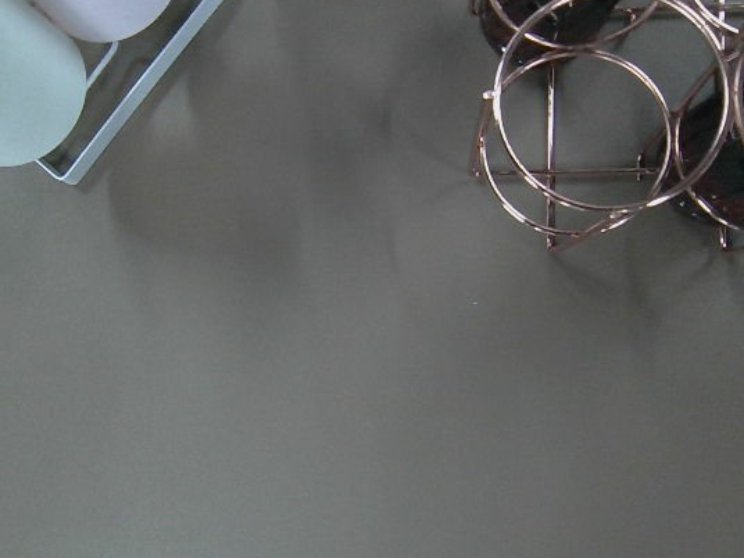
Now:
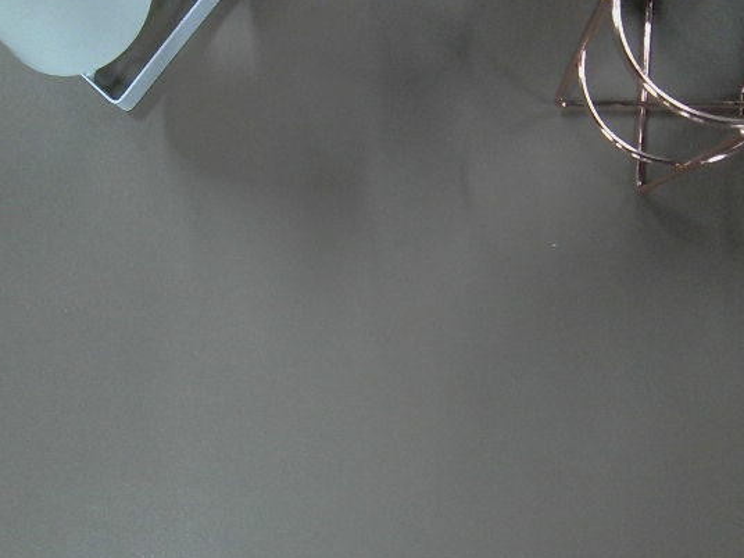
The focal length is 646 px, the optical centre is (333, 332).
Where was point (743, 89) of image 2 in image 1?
[639, 157]
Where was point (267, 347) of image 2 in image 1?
[212, 406]
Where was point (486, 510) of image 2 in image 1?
[423, 554]
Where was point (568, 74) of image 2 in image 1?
[474, 152]
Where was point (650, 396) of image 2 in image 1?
[569, 441]
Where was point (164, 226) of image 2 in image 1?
[111, 293]
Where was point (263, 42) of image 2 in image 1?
[200, 119]
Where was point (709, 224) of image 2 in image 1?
[615, 280]
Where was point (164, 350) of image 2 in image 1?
[114, 411]
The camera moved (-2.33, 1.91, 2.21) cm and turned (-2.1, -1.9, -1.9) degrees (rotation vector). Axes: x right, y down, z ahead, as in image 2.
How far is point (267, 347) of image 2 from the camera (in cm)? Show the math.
Same point in image 1: (212, 406)
Lens distortion: small
Without the rotation = (212, 406) rotated by (2.1, 1.9, 1.9) degrees = (232, 378)
Shift in x = 232 - 267 = -35 px
Pixels from centre = 232 - 333 = -101 px
Depth = (focal length * move right - pixels from centre * move ahead) / shift = (646 * (-2.33) - (-101) * 2.21) / (-35) = (-1505.18 - (-223.21)) / (-35) = -1281.97 / (-35) = 36.6 cm
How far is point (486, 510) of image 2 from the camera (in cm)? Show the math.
Same point in image 1: (423, 554)
Lens distortion: small
Without the rotation = (423, 554) rotated by (2.1, 1.9, 1.9) degrees = (437, 532)
Shift in x = 437 - 486 = -49 px
Pixels from centre = 437 - 333 = 104 px
Depth = (focal length * move right - pixels from centre * move ahead) / shift = (646 * (-2.33) - 104 * 2.21) / (-49) = (-1505.18 - 229.84) / (-49) = -1735.02 / (-49) = 35.4 cm
